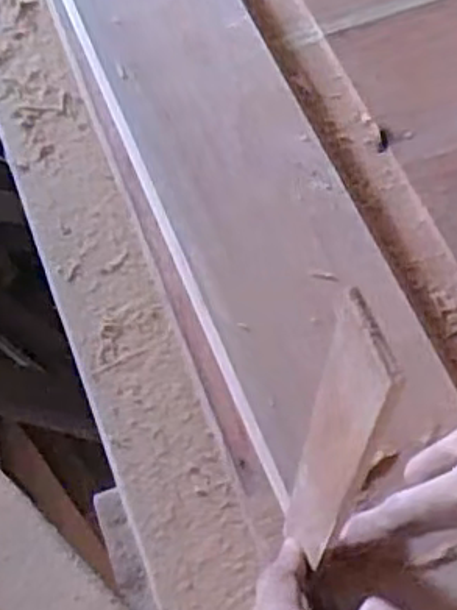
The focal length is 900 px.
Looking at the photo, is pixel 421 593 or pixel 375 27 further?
pixel 375 27

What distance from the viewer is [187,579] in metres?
0.505

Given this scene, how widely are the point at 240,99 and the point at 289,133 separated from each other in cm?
3.7

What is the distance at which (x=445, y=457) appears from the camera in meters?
0.387

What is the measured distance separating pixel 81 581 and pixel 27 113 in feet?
1.142

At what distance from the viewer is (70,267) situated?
2.008 ft

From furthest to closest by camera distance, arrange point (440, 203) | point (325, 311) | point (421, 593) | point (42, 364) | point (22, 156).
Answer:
point (42, 364) > point (22, 156) > point (440, 203) > point (325, 311) > point (421, 593)

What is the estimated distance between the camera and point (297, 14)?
23.80 inches

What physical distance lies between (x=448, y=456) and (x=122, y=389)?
0.241 meters

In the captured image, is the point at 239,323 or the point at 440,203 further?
the point at 440,203

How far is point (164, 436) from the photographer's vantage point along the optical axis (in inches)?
21.62

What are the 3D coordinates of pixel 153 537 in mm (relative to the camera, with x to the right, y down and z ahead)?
(-44, 136, 516)

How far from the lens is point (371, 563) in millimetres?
416

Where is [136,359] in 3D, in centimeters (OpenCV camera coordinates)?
(-5.9, 3.5, 57.6)

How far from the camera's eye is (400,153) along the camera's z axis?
547 millimetres

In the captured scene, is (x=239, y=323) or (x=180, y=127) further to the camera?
(x=180, y=127)

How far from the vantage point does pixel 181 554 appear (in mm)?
513

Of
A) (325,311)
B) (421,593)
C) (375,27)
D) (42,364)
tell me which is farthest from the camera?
(42,364)

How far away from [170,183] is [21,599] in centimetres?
27.3

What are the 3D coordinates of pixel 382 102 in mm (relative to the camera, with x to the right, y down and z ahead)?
(93, -123, 565)

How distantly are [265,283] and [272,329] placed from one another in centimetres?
2.8

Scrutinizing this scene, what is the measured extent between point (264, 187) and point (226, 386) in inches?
4.68

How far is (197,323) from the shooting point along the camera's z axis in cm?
49.9
